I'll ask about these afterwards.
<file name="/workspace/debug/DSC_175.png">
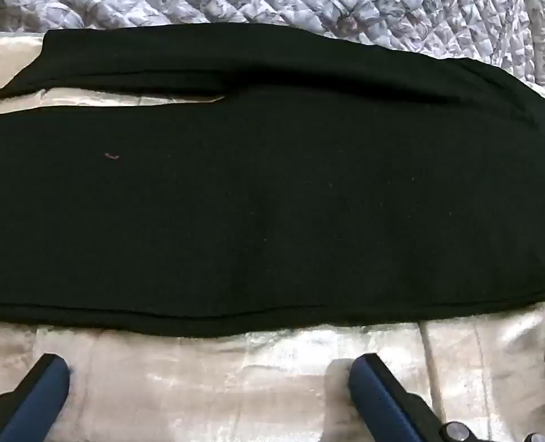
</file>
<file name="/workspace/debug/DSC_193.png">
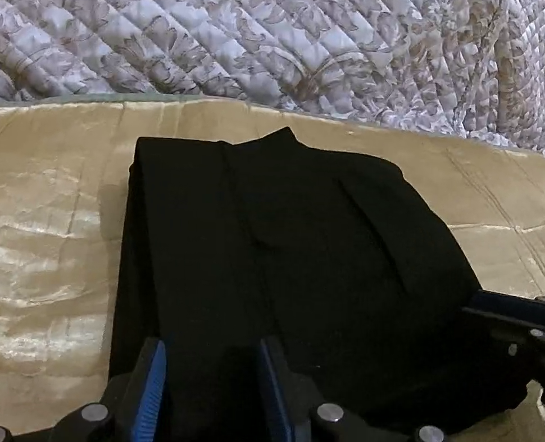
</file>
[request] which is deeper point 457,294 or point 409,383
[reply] Point 457,294
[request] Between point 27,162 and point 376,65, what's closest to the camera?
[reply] Point 27,162
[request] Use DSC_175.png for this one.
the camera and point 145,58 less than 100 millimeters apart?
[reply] No
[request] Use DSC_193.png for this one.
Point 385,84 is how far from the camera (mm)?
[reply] Roughly 426 millimeters
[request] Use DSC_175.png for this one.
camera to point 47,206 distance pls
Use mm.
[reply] Roughly 122 millimeters
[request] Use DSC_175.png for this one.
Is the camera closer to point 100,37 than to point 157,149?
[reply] No
